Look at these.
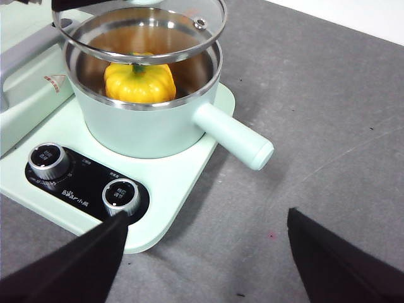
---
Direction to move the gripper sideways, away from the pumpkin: right.
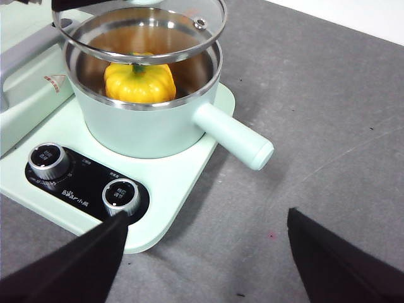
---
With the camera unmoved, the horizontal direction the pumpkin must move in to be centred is right.
